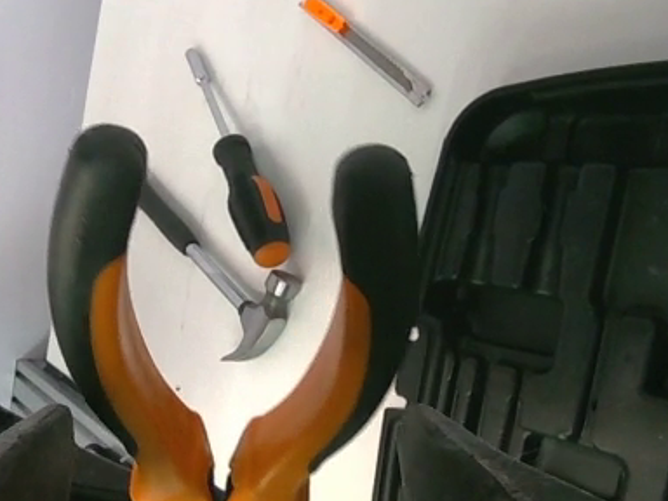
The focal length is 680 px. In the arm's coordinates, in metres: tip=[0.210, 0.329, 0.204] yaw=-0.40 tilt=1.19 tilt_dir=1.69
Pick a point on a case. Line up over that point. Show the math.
Case: at (607, 322)
Where the gripper would land: (235, 415)
Offset right in the picture ~ 0.007 m
Offset up in the picture ~ 0.028 m
Picture right, in the arm's axes = (cos(yaw), sin(yaw)) = (cos(-0.40), sin(-0.40)) = (0.921, -0.389)
Picture up, in the arm's axes = (-sin(yaw), cos(yaw)) = (0.389, 0.921)
Move = offset right * picture right + offset up * picture up = 0.007 * (0.921, -0.389) + 0.028 * (0.389, 0.921) = (0.017, 0.023) m
New position = tip + move = (0.210, 0.329) + (0.017, 0.023) = (0.227, 0.352) m
Length of the move = sqrt(0.017**2 + 0.023**2) = 0.029 m
Lined up to begin with (within 0.02 m)? 0.029 >= 0.02, so no
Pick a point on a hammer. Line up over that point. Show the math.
Hammer: at (263, 317)
Where the gripper would land: (235, 415)
Offset right in the picture ~ -0.196 m (measured in the arm's xy plane; from this camera angle, the point appears right of the landing spot)
Offset up in the picture ~ 0.040 m
Picture right, in the arm's axes = (cos(yaw), sin(yaw)) = (cos(-0.40), sin(-0.40)) = (0.921, -0.389)
Picture up, in the arm's axes = (-sin(yaw), cos(yaw)) = (0.389, 0.921)
Move = offset right * picture right + offset up * picture up = -0.196 * (0.921, -0.389) + 0.040 * (0.389, 0.921) = (-0.165, 0.113) m
New position = tip + move = (0.210, 0.329) + (-0.165, 0.113) = (0.045, 0.442) m
Length of the move = sqrt((-0.165)**2 + 0.113**2) = 0.200 m
Lined up to begin with (within 0.02 m)? 0.200 >= 0.02, so no
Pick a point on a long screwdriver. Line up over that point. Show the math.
Long screwdriver: at (256, 209)
Where the gripper would land: (235, 415)
Offset right in the picture ~ -0.190 m (measured in the arm's xy plane; from this camera angle, the point appears right of the landing spot)
Offset up in the picture ~ 0.104 m
Picture right, in the arm's axes = (cos(yaw), sin(yaw)) = (cos(-0.40), sin(-0.40)) = (0.921, -0.389)
Picture up, in the arm's axes = (-sin(yaw), cos(yaw)) = (0.389, 0.921)
Move = offset right * picture right + offset up * picture up = -0.190 * (0.921, -0.389) + 0.104 * (0.389, 0.921) = (-0.135, 0.170) m
New position = tip + move = (0.210, 0.329) + (-0.135, 0.170) = (0.075, 0.499) m
Length of the move = sqrt((-0.135)**2 + 0.170**2) = 0.217 m
Lined up to begin with (within 0.02 m)? 0.217 >= 0.02, so no
